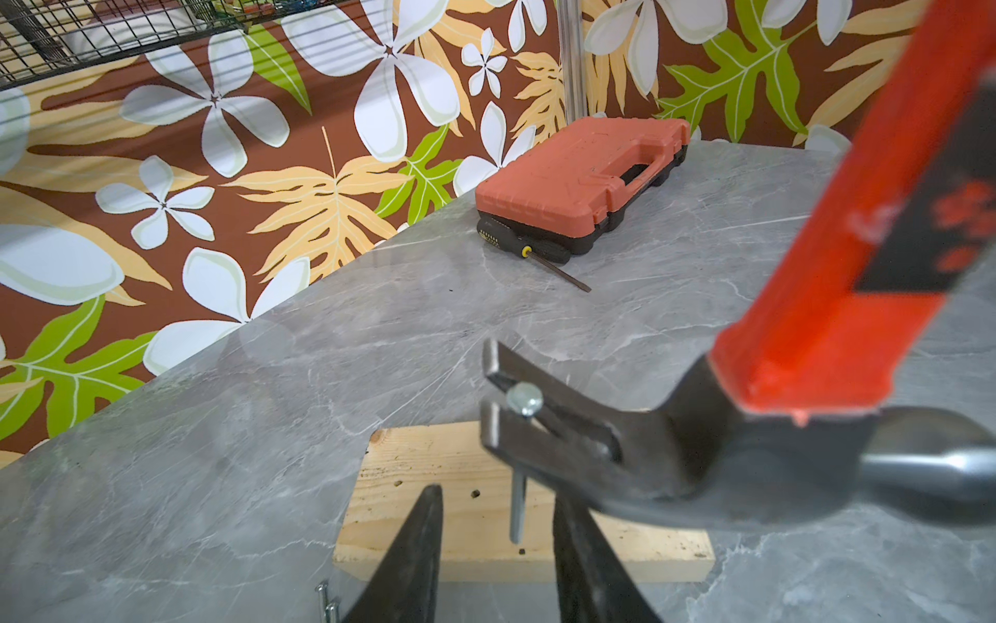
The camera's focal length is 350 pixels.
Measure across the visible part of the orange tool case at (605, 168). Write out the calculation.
Real size ≈ 31.5 cm
Endpoints: (493, 244), (680, 119)
Apparent size = sqrt((680 - 493)^2 + (244 - 119)^2) = 225 px
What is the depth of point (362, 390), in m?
0.341
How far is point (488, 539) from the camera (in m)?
0.187
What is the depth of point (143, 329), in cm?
42.9
